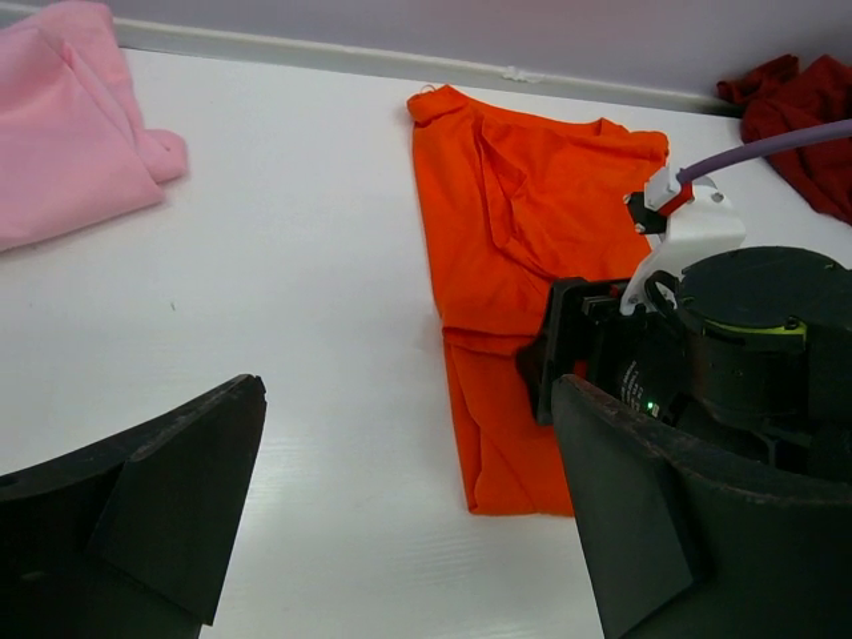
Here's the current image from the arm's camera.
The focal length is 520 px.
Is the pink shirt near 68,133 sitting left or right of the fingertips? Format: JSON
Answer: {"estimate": "left"}
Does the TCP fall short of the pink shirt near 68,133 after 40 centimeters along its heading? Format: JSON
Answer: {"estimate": false}
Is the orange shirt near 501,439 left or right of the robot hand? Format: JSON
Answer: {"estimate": "right"}
